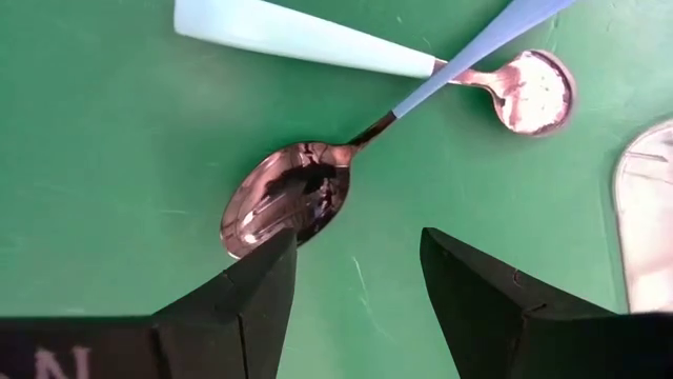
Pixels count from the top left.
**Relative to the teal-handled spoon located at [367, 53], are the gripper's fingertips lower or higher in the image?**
Lower.

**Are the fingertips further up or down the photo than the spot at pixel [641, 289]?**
Up.

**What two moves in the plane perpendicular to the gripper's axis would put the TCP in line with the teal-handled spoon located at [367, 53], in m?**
Right by 0.003 metres / up by 0.058 metres.

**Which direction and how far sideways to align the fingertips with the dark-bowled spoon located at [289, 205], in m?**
Left by 0.030 metres.

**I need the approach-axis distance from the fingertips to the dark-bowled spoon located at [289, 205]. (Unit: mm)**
~38 millimetres.

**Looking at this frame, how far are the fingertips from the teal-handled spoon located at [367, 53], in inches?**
~3.3 inches.

